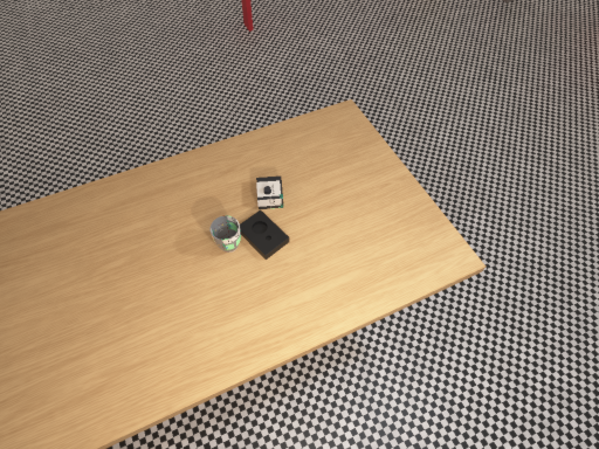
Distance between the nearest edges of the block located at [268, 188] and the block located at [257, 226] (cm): 1.5
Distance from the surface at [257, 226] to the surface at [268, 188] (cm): 9.3
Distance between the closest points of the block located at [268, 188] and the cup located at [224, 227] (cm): 8.8
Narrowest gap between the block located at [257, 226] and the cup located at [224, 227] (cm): 1.0
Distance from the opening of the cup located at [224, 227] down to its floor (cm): 7.1
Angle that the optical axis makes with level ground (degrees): 56
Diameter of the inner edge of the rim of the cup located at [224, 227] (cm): 5.9
